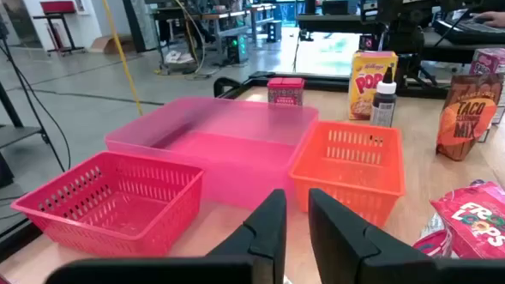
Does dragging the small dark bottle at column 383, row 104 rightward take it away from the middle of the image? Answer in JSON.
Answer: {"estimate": "yes"}
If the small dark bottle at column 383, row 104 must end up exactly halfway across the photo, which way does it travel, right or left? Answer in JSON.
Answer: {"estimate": "left"}
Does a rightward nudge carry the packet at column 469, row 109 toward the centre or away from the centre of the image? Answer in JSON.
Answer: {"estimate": "away from the centre"}
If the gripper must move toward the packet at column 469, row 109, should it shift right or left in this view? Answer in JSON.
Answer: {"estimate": "right"}
